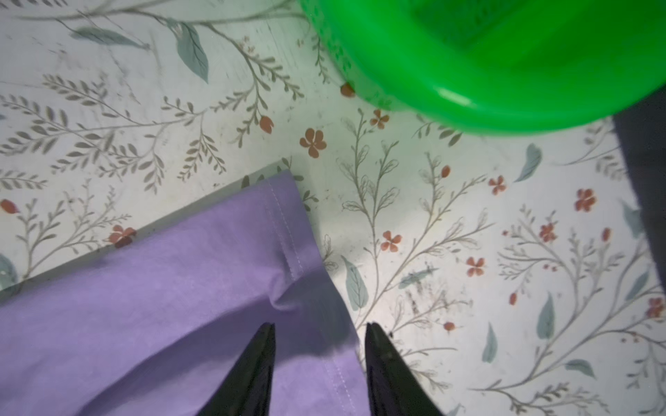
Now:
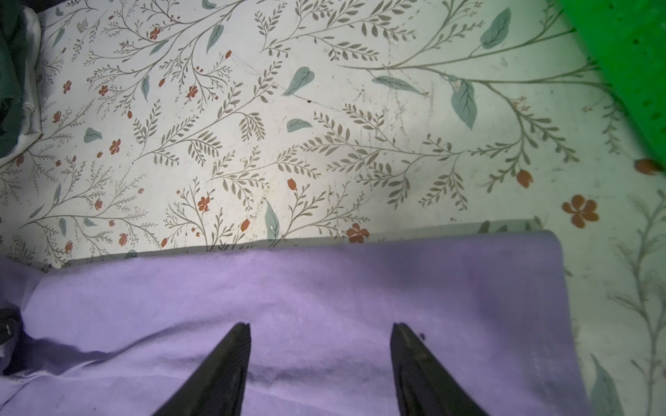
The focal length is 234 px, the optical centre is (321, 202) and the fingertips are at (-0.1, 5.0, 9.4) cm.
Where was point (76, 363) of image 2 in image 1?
out of view
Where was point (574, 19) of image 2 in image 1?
out of view
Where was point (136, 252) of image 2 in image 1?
out of view
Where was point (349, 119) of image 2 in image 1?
[58, 97]
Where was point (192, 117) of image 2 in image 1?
out of view
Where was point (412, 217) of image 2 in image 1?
[176, 196]
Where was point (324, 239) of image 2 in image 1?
[84, 258]
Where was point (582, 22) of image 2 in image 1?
out of view
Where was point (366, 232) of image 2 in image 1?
[132, 230]
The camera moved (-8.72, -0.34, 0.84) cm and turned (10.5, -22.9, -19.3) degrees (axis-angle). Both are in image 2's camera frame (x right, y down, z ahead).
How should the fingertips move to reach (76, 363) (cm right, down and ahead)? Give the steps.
In image 1: out of view, so can't triangulate
Depth ≈ 20.5 cm
Right of the camera ≈ -21.5 cm
Down from the camera ≈ 13.3 cm
Offset = (right, down, depth) − fingertips = (-21.5, 13.3, 20.5) − (-0.1, 5.0, 9.4) = (-21.4, 8.3, 11.1) cm
Would the fingertips close on that exact spot? no
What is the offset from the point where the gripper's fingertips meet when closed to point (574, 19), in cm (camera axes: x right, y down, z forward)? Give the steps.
In image 1: out of view, so can't triangulate
Depth ≈ 14.3 cm
Right of the camera ≈ 15.6 cm
Down from the camera ≈ -10.5 cm
Offset = (right, down, depth) − fingertips = (15.6, -10.5, 14.3) − (-0.1, 5.0, 9.4) = (15.7, -15.5, 4.9) cm
Would the fingertips close on that exact spot? no
